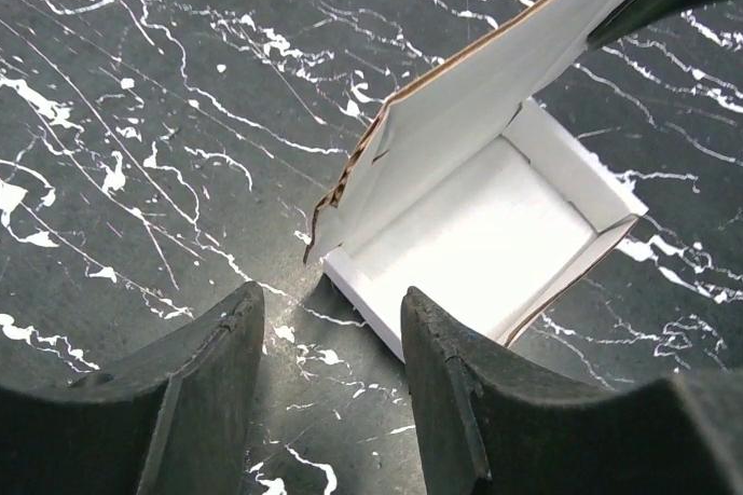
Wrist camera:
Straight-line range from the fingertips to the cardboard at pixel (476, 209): eleven centimetres.
